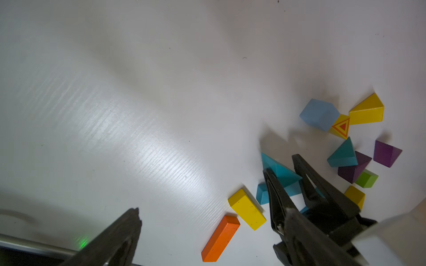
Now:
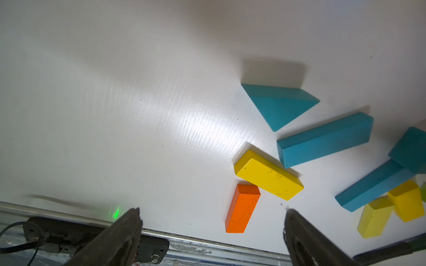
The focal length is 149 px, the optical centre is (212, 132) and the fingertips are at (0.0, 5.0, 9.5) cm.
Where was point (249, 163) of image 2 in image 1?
[242, 199]
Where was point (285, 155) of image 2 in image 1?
[262, 196]
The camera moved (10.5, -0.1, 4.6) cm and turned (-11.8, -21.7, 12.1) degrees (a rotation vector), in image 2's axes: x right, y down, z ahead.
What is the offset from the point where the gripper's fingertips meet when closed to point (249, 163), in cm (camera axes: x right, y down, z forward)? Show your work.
Match in image 1: (242, 199)
Lens distortion: small
With the camera's turn undone = (242, 199) rotated by (11.8, 21.7, -12.1) degrees = (317, 158)
Shift in x = 317 − 249 = 68 px
Pixels from centre = 317 − 212 = 105 px
Depth = (focal length × move right − pixels from centre × move ahead) ÷ shift = (149 × 10.5 − 105 × 4.6) ÷ 68 = (1564.5 − 483) ÷ 68 = 1081.5 ÷ 68 = 15.9 cm
Right of the camera ≈ 4.0 cm
Down from the camera ≈ 3.1 cm
From the fingertips = (right, down, depth) − fingertips = (4.0, 3.1, 15.9) − (0.0, 5.0, 9.5) = (4.0, -1.9, 6.4) cm
Between the fingers? no
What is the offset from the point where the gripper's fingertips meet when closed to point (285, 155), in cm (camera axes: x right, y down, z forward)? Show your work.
Match in image 1: (262, 196)
Lens distortion: small
With the camera's turn undone = (262, 196) rotated by (11.8, 21.7, -12.1) degrees = (344, 153)
Shift in x = 344 − 285 = 59 px
Pixels from centre = 344 − 212 = 132 px
Depth = (focal length × move right − pixels from centre × move ahead) ÷ shift = (149 × 10.5 − 132 × 4.6) ÷ 59 = (1564.5 − 607.2) ÷ 59 = 957.3 ÷ 59 = 16.2 cm
Right of the camera = (x − centre x) × depth ÷ focal length = (285 − 212) × 16.2 ÷ 149 = 7.9 cm
Down from the camera = (y − centre y) × depth ÷ focal length = (155 − 132) × 16.2 ÷ 149 = 2.5 cm
From the fingertips = (right, down, depth) − fingertips = (7.9, 2.5, 16.2) − (0.0, 5.0, 9.5) = (7.9, -2.5, 6.7) cm
Between the fingers? no
